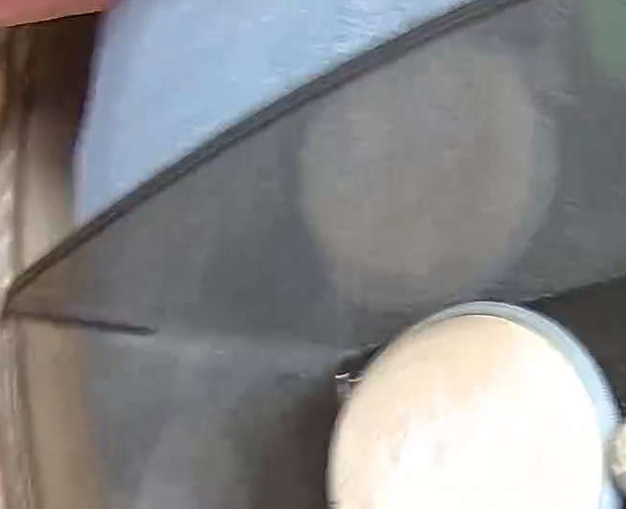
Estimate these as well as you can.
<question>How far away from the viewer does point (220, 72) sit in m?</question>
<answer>0.367</answer>
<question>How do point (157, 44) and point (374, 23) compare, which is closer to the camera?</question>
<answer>point (374, 23)</answer>
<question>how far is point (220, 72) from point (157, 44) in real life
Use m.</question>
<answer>0.079</answer>
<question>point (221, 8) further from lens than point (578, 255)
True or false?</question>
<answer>true</answer>
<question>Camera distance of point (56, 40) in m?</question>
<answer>0.880</answer>
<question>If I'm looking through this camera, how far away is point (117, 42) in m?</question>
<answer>0.461</answer>
